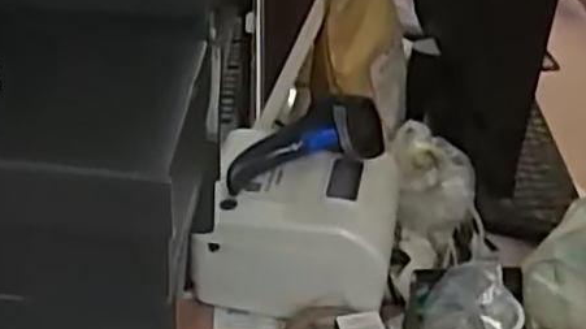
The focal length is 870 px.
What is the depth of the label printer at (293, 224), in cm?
89.4
